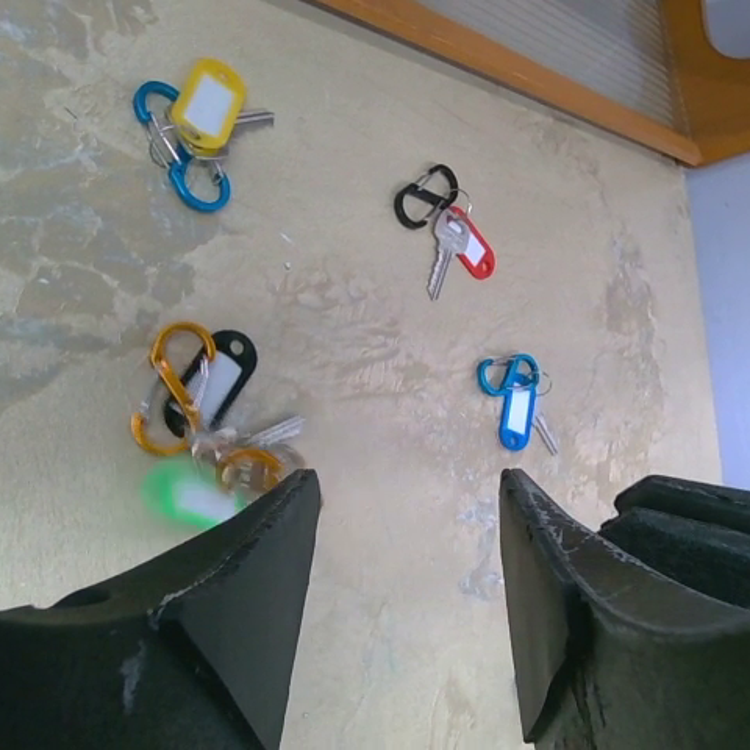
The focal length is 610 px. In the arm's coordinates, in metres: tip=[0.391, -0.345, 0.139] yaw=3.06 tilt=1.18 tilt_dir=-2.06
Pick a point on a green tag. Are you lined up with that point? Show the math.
Green tag: pixel (182, 491)
Going straight down, the gripper lands at: (199, 486)
Error right in the image ≈ -0.006 m
Error up in the image ≈ -0.001 m
Image right, in the arm's axes = (cos(yaw), sin(yaw)) = (cos(3.06), sin(3.06)) = (-0.997, 0.082)
Image up, in the arm's axes = (-sin(yaw), cos(yaw)) = (-0.082, -0.997)
Move = error right × image right + error up × image up = -0.006 × (-0.997, 0.082) + (-0.001) × (-0.082, -0.997) = (0.006, 0.001) m
New position = tip + move = (0.391, -0.345) + (0.006, 0.001) = (0.397, -0.344) m
Distance to move = √(0.006² + 0.001²) = 0.006 m
Lined up (within 0.02 m)? 0.006 < 0.02, so yes
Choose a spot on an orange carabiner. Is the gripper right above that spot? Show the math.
Orange carabiner: pixel (169, 378)
Going straight down, the gripper lands at: (199, 486)
Error right in the image ≈ -0.017 m
Error up in the image ≈ 0.040 m
Image right, in the arm's axes = (cos(yaw), sin(yaw)) = (cos(3.06), sin(3.06)) = (-0.997, 0.082)
Image up, in the arm's axes = (-sin(yaw), cos(yaw)) = (-0.082, -0.997)
Move = error right × image right + error up × image up = -0.017 × (-0.997, 0.082) + 0.040 × (-0.082, -0.997) = (0.014, -0.041) m
New position = tip + move = (0.391, -0.345) + (0.014, -0.041) = (0.405, -0.386) m
Distance to move = √(0.014² + (-0.041)²) = 0.043 m
Lined up (within 0.02 m)? 0.043 ≥ 0.02, so no
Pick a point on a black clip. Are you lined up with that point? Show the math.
Black clip: pixel (439, 202)
Going straight down, the gripper lands at: (199, 486)
Error right in the image ≈ 0.118 m
Error up in the image ≈ 0.155 m
Image right, in the arm's axes = (cos(yaw), sin(yaw)) = (cos(3.06), sin(3.06)) = (-0.997, 0.082)
Image up, in the arm's axes = (-sin(yaw), cos(yaw)) = (-0.082, -0.997)
Move = error right × image right + error up × image up = 0.118 × (-0.997, 0.082) + 0.155 × (-0.082, -0.997) = (-0.130, -0.145) m
New position = tip + move = (0.391, -0.345) + (-0.130, -0.145) = (0.261, -0.490) m
Distance to move = √((-0.130)² + (-0.145)²) = 0.195 m
Lined up (within 0.02 m)? 0.195 ≥ 0.02, so no
